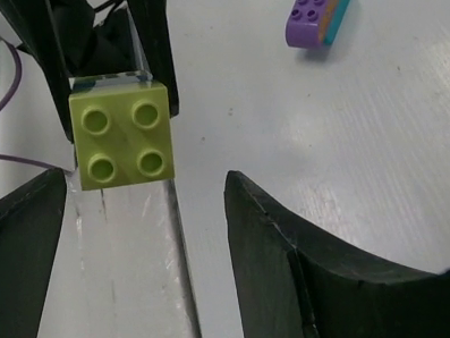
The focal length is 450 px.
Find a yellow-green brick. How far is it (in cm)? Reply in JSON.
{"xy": [121, 121], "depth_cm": 14.3}
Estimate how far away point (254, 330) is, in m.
0.099
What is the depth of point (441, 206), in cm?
31.6
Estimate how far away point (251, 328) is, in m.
0.102
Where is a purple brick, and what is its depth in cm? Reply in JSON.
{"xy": [313, 11], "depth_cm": 39.7}
